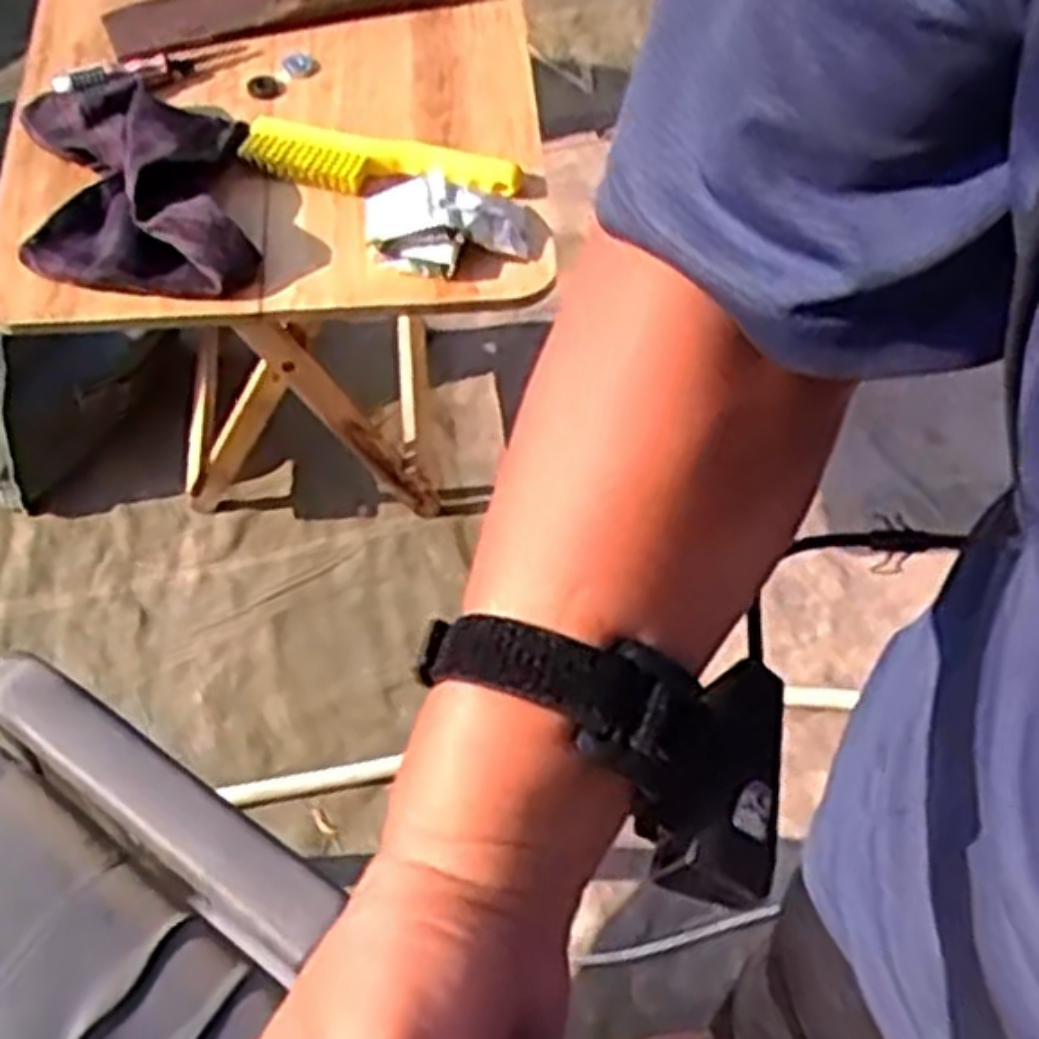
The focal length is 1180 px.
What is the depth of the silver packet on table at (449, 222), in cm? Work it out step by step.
Edge pixels: (369, 246), (527, 208)
True span ≈ 13.6 cm
Span in the image = √((527 - 369)² + (246 - 208)²) = 163 px
Distance from the camera = focal length · true span / span in the image = 1180 · 13.6 / 163 = 98.5 cm
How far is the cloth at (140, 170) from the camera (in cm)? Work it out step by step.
Edge pixels: (19, 257), (262, 257)
True span ≈ 21.3 cm
Span in the image = 262 - 19 = 243 px
Distance from the camera = focal length · true span / span in the image = 1180 · 21.3 / 243 = 103.4 cm
